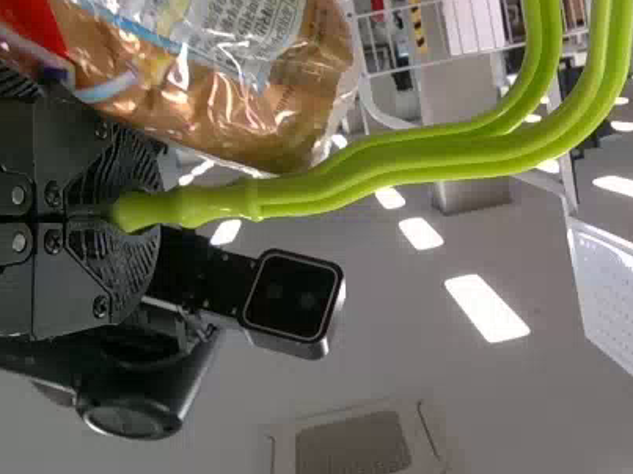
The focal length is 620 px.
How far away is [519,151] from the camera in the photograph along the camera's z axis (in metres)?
0.144

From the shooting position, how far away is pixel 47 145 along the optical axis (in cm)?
14.8

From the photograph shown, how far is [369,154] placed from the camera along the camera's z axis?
15.4 centimetres

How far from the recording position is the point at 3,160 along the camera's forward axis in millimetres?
139

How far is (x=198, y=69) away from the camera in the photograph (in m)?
0.145

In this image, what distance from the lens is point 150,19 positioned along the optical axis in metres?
0.135

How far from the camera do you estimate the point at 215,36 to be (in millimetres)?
141

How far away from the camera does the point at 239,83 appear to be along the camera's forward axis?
0.150 meters
